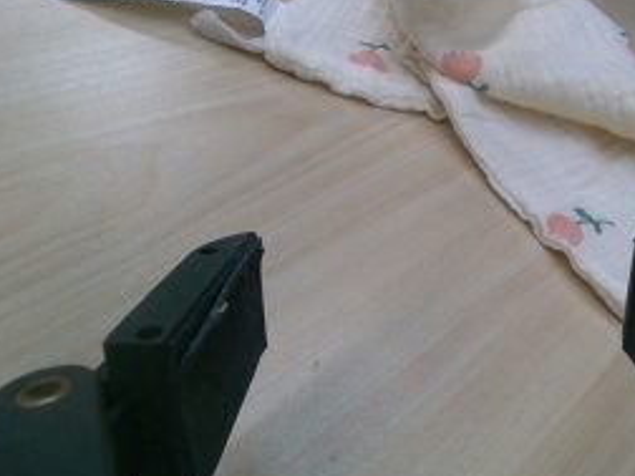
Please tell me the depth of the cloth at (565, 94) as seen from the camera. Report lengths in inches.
8.3 inches.
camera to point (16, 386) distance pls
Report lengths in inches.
2.7 inches.
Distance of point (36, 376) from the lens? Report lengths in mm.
70 millimetres.
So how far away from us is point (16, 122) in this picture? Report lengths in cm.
19.1 centimetres.
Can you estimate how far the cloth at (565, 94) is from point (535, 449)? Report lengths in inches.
5.6 inches.
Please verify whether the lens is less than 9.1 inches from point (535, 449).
Yes.
